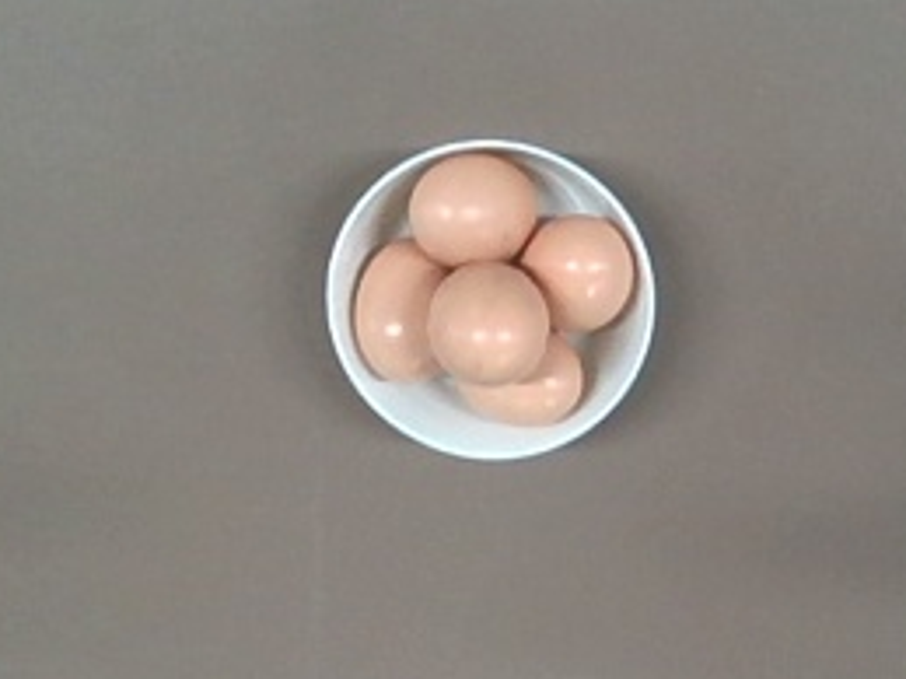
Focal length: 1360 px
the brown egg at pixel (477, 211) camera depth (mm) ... 477
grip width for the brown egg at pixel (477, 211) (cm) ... 4.5
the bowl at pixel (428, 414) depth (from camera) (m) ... 0.520
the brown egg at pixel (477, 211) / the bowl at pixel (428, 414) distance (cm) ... 8.3
